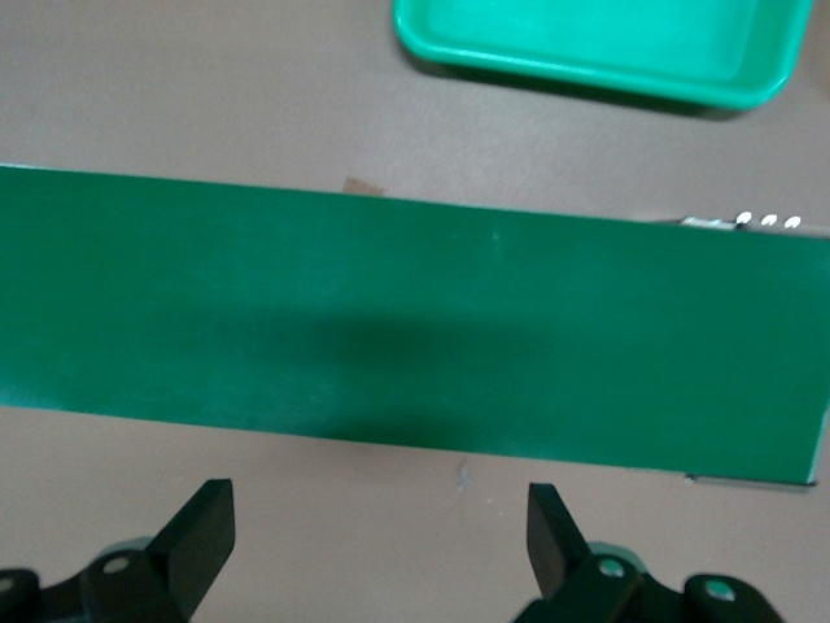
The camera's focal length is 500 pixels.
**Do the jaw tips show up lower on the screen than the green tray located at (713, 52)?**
Yes.

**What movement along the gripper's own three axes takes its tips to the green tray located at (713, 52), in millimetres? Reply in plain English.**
209 mm to the right, 212 mm up and 190 mm forward in the gripper frame.

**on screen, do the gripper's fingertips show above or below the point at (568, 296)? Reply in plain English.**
The gripper's fingertips appear below the point at (568, 296) in the frame.

